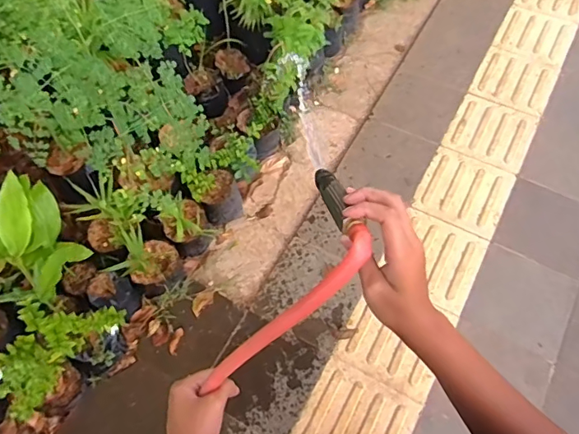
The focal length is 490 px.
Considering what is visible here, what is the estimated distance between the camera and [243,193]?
5.648ft

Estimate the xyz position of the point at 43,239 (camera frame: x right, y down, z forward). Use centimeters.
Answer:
(-69.1, 6.3, 136.2)

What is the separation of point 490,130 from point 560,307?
659mm

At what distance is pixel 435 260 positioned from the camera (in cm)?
156.0

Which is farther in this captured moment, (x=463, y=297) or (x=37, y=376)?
(x=463, y=297)

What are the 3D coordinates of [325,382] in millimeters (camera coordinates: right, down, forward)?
(103, 478, 1405)

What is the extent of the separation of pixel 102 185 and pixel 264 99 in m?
0.644

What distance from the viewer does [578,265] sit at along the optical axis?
4.989 ft

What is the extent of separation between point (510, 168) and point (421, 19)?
0.775 meters

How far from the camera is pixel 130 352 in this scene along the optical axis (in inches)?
58.11

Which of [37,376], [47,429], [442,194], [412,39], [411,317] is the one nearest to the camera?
[411,317]

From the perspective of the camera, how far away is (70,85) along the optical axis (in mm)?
990

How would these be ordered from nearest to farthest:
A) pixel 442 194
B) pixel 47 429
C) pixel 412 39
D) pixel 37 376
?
pixel 37 376
pixel 47 429
pixel 442 194
pixel 412 39

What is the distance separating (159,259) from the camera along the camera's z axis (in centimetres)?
150.1

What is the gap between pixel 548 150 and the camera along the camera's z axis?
172.1cm

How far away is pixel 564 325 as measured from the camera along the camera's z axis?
1449 mm

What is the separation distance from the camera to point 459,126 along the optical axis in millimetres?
1772

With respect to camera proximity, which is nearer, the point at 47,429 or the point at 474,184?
the point at 47,429

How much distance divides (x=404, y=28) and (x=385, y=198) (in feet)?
5.988

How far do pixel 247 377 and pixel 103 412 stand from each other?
1.389 feet

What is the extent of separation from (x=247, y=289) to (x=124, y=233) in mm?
423

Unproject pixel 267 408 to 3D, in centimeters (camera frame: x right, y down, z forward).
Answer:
(-6.2, 54.2, 137.7)

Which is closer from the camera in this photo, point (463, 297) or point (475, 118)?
point (463, 297)
